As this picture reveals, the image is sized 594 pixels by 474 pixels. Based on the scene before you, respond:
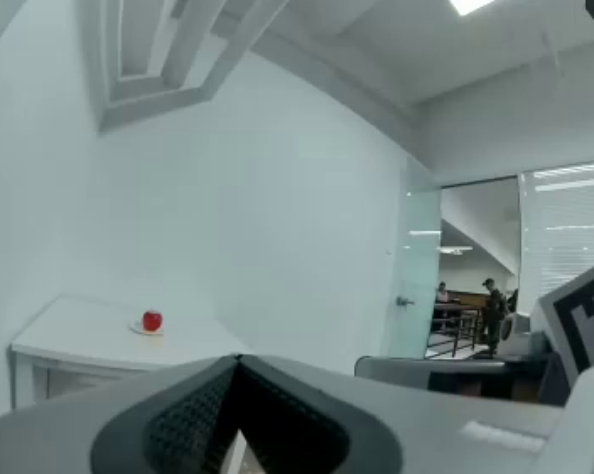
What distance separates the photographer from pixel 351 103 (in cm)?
218.1

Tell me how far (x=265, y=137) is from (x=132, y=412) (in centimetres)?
162.8

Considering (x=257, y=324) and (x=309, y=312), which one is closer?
(x=257, y=324)

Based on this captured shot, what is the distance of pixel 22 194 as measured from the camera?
383 mm

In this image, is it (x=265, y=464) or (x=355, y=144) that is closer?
(x=265, y=464)

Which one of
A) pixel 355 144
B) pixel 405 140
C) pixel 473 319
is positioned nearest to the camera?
pixel 355 144

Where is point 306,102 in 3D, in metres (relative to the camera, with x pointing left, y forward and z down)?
(-0.094, 1.758, -0.986)

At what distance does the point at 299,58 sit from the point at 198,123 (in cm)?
118.7

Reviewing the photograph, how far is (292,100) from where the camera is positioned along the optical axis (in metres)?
1.681

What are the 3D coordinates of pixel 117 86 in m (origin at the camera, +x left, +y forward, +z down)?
(0.891, 0.989, -0.795)

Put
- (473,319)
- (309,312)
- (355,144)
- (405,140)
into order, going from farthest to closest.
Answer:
(473,319) → (405,140) → (355,144) → (309,312)

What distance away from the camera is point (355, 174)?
2.025 metres

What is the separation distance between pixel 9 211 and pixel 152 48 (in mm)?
1055

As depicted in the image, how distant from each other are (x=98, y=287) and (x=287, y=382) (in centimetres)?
125.7

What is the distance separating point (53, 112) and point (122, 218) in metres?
0.670

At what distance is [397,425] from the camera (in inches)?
2.35

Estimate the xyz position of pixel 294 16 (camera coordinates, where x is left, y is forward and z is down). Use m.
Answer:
(-0.063, 1.881, -1.977)

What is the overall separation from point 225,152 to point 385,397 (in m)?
1.453

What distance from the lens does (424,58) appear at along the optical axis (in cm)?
235.4

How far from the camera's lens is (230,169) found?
1373mm

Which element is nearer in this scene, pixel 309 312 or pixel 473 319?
pixel 309 312

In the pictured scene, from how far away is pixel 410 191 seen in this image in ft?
8.395

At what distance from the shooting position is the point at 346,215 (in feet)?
6.361
